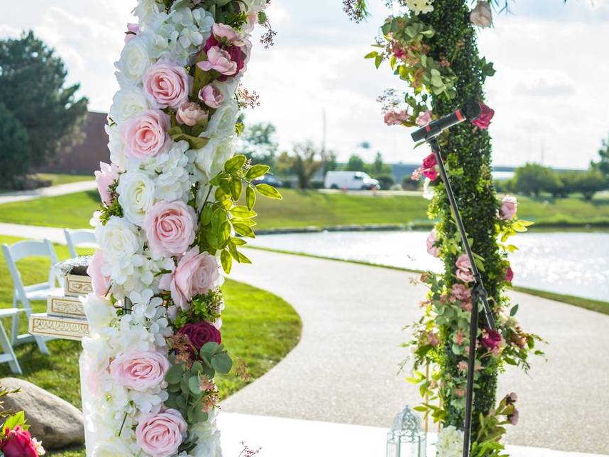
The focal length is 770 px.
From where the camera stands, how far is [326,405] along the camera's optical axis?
6.48m

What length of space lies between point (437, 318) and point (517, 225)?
2.20 feet

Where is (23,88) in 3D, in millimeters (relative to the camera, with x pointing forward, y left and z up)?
(39234, 14330, 7111)

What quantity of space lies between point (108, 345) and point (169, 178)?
685 mm

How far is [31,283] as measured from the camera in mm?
11365

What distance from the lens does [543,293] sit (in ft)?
44.8

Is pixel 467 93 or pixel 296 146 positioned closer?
pixel 467 93

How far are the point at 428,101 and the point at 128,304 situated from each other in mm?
2040

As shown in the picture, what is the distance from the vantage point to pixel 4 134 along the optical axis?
36390 mm

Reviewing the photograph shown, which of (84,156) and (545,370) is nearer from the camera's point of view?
(545,370)

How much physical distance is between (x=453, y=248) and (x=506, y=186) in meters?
55.5

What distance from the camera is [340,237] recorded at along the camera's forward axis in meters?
29.5

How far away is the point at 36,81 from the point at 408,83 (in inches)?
1537

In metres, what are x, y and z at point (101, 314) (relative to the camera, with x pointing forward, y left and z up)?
(2.94, 0.77, -0.33)

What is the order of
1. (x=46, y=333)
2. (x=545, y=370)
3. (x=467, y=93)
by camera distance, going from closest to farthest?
1. (x=467, y=93)
2. (x=46, y=333)
3. (x=545, y=370)

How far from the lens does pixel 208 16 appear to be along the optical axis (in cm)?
287

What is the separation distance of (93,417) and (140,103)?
1.22m

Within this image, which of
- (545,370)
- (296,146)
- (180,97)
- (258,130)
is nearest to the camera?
(180,97)

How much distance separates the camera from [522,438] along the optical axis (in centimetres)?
581

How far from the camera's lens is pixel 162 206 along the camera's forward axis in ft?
9.13

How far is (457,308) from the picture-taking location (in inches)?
160

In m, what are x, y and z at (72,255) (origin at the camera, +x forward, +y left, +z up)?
(8.08, 2.43, -0.29)

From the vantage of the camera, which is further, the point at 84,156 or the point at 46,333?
the point at 84,156
